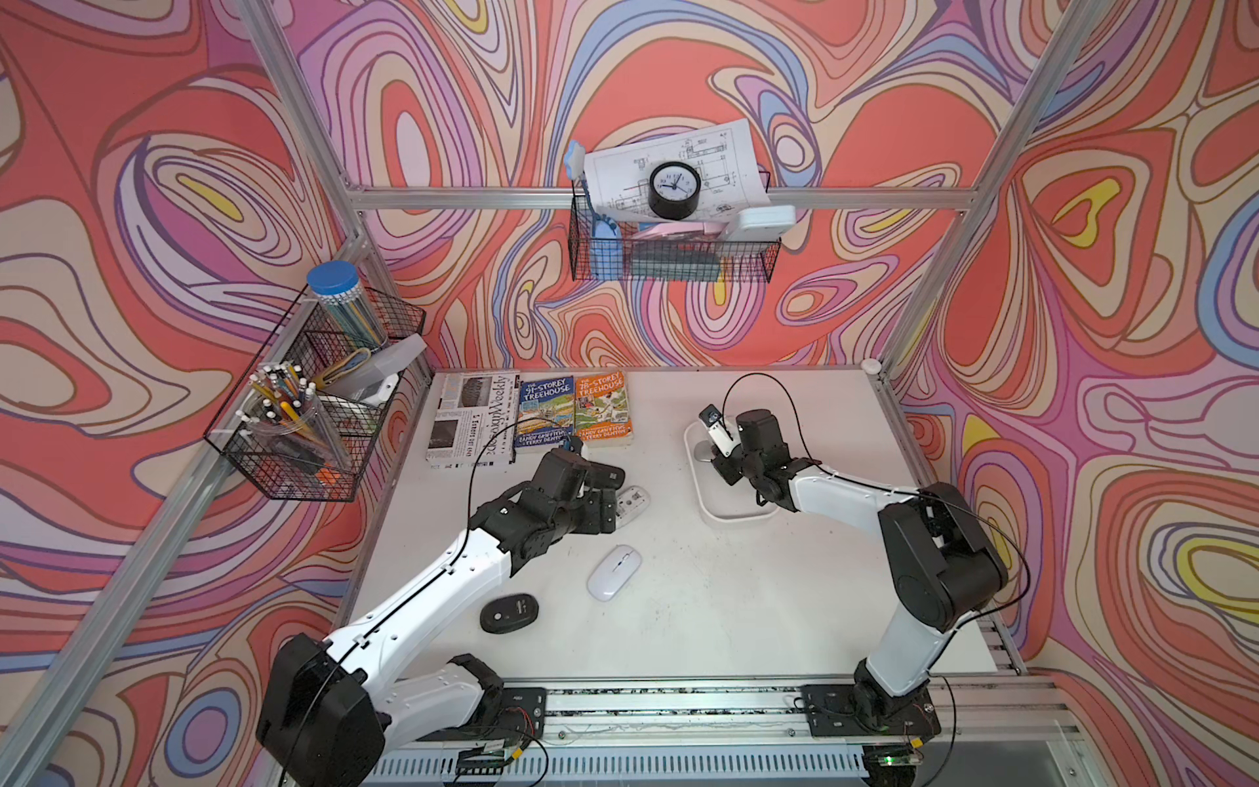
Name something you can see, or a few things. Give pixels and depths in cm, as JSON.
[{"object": "aluminium base rail", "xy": [598, 731], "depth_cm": 73.7}, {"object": "black round mouse", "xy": [508, 613], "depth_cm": 82.2}]
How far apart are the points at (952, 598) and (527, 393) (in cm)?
90.9
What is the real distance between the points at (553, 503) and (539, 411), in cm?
53.7
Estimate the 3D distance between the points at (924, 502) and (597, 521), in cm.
42.3
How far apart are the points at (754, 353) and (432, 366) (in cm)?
83.7
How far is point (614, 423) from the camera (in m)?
1.083
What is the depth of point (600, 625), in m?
0.846
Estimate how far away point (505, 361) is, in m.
1.243
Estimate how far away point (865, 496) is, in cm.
56.7
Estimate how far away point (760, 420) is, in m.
0.744
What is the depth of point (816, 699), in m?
0.756
